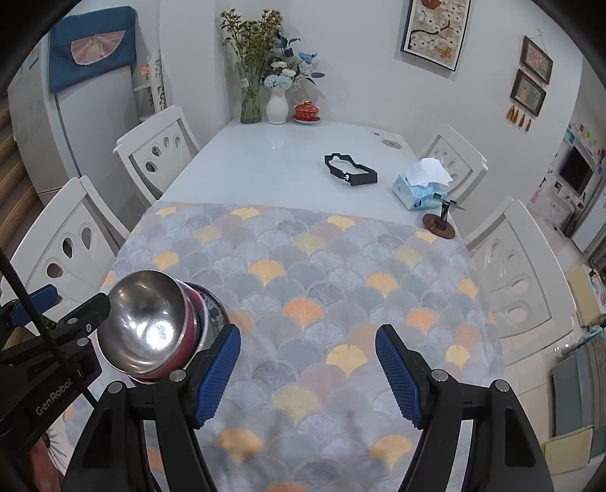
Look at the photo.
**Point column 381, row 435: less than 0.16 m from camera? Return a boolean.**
False

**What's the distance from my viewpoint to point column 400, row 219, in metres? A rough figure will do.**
0.51 m.

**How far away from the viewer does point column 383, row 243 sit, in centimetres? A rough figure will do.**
43 cm.

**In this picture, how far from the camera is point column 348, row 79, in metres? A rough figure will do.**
0.73 m.

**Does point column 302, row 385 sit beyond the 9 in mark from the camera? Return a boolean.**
True

